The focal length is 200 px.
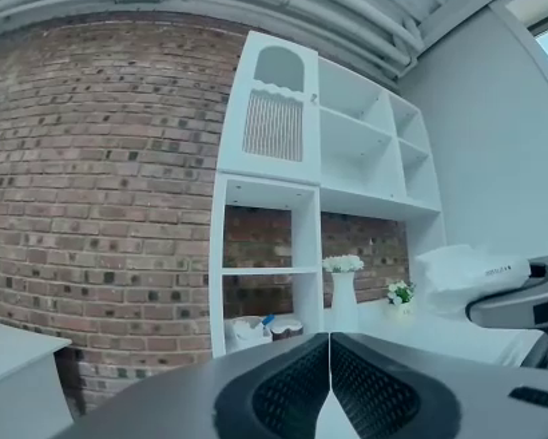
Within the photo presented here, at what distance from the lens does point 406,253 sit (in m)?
1.03

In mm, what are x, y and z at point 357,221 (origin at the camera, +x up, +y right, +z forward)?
(-6, 429, 982)

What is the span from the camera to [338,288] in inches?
23.46

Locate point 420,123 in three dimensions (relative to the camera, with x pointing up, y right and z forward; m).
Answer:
(0.566, 0.782, 0.885)

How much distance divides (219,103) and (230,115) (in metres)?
0.45

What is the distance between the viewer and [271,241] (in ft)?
2.77

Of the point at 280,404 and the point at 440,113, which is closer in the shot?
the point at 280,404

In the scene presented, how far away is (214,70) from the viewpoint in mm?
951

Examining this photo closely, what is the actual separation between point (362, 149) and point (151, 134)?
0.94 metres

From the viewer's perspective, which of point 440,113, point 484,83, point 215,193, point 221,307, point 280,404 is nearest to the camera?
point 280,404

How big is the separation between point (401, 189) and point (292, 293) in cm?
63.9

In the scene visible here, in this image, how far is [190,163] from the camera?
32.60 inches

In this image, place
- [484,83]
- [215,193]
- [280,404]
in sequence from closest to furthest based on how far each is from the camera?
[280,404]
[215,193]
[484,83]

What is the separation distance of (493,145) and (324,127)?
36.90 inches

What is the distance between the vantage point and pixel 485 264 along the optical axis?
117 mm

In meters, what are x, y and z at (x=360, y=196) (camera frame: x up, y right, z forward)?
(0.087, 0.297, 0.660)

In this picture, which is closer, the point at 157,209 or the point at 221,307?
the point at 221,307

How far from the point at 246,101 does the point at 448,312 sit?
69.0 centimetres

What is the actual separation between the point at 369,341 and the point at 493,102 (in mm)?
1455

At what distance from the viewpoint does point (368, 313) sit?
760 mm

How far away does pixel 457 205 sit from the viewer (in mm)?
822

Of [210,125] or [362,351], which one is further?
[210,125]

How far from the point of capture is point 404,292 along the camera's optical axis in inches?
27.01
